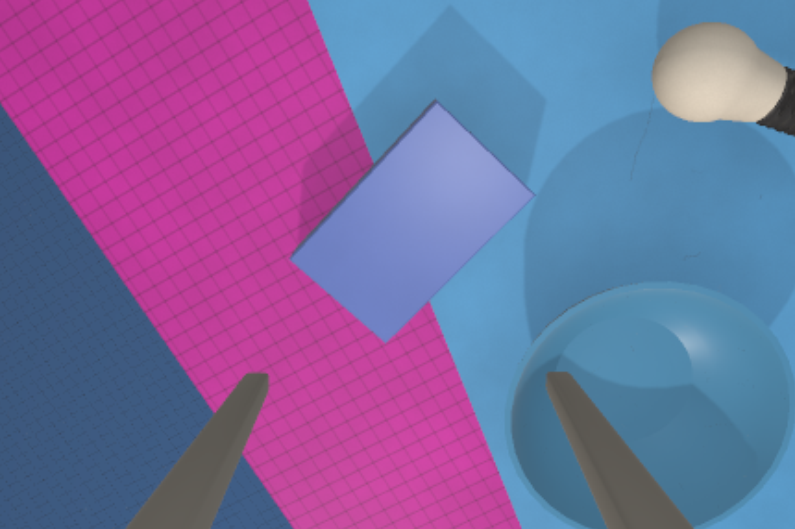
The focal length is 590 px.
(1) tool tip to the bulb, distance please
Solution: Around 7.3 inches.
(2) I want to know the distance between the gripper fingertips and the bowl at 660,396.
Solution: Around 8.5 inches.
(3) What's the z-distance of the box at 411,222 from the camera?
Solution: Around 10.5 inches.
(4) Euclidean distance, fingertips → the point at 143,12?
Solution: Around 8.6 inches.
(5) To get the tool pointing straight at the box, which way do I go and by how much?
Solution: 0.1 inches right, 0.3 inches up.
